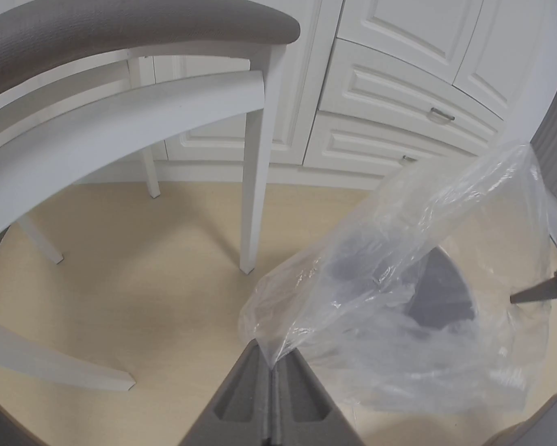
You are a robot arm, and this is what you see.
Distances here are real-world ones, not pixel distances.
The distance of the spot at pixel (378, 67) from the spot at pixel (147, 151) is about 62 centimeters.
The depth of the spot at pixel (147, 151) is 48 centimeters.
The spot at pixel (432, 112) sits 51 centimeters from the camera.
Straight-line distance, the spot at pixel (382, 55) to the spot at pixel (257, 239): 53 centimeters.
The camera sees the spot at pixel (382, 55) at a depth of 40 centimeters.
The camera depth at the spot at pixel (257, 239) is 38 centimeters.
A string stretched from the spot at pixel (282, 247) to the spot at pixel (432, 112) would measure 61 centimeters.
